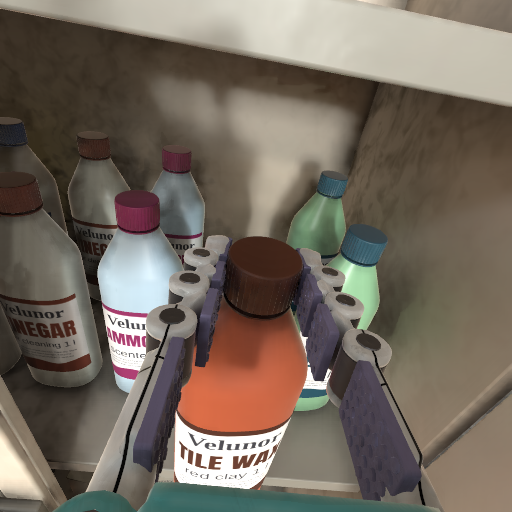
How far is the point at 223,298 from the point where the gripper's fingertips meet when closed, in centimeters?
2.4

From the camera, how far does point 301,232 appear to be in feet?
1.38

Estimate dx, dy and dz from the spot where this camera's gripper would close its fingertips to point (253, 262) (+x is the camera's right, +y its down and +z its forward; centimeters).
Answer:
(-0.4, -0.8, -1.2)

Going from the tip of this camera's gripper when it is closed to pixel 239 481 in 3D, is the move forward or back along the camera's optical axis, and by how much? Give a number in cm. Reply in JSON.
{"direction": "forward", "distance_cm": 7.6}

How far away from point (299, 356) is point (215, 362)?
0.05m

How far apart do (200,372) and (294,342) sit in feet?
0.17

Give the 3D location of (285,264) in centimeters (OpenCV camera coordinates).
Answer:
(1.4, 0.4, 14.0)

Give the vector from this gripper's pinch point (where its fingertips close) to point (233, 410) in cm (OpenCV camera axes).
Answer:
(-1.5, 7.5, 1.8)

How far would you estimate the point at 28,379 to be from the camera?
1.236 feet

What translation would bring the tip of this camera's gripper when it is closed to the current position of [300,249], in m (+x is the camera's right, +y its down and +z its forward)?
(0.021, -0.014, 0.012)

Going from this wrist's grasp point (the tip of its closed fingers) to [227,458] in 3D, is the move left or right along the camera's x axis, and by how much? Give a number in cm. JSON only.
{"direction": "left", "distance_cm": 2.2}

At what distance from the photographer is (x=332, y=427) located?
389 millimetres

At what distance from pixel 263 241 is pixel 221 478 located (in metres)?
0.18

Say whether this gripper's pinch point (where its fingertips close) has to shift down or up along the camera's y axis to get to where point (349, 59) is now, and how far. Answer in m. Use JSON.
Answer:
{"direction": "up", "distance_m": 0.083}

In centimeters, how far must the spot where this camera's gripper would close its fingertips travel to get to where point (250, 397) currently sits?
6.7

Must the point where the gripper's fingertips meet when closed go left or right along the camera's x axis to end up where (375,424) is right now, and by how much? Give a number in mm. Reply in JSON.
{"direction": "right", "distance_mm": 26}

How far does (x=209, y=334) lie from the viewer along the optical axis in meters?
0.10

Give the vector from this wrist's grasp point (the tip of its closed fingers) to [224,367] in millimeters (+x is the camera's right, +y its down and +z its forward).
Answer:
(-19, 47, 6)

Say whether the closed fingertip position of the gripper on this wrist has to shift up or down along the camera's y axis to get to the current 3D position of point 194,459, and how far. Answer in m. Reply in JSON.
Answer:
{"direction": "down", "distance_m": 0.126}

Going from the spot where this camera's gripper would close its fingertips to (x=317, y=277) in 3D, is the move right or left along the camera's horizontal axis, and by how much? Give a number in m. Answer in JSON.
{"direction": "right", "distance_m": 0.025}
